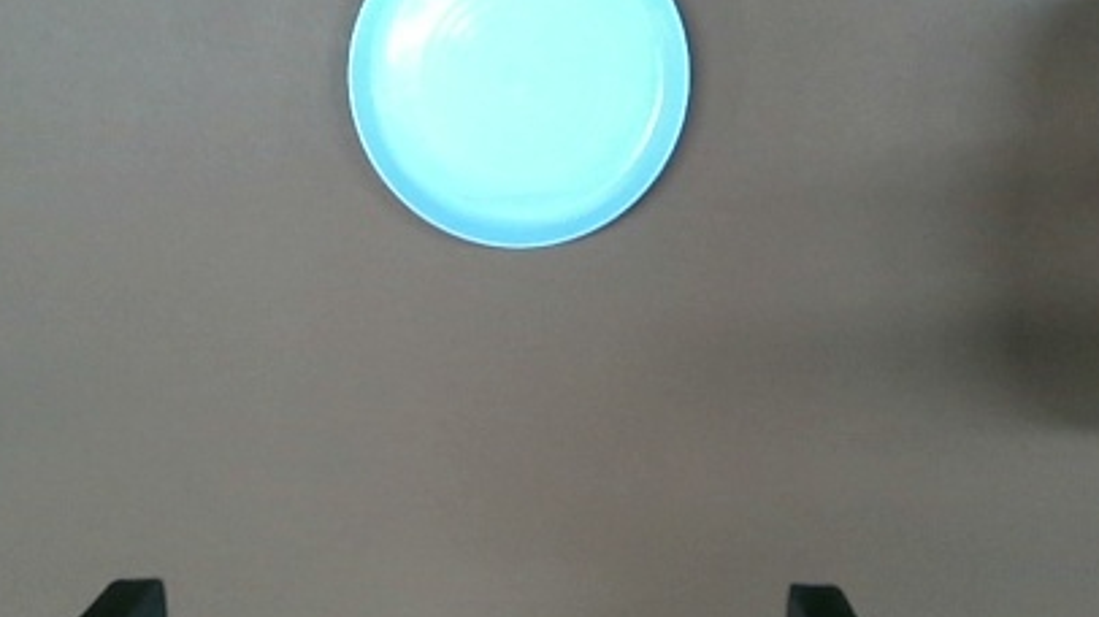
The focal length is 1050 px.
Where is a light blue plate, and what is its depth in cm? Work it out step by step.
Position in the image: (518, 66)
Opposite edges: (350, 75), (688, 75)
Apparent size = 688 - 350 = 338 px
Real size ≈ 18.4 cm
Depth = focal length · real size / apparent size = 1050 · 18.4 / 338 = 57.2 cm
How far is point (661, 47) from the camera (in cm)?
56.9
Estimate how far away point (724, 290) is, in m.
0.601
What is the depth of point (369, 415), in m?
0.621
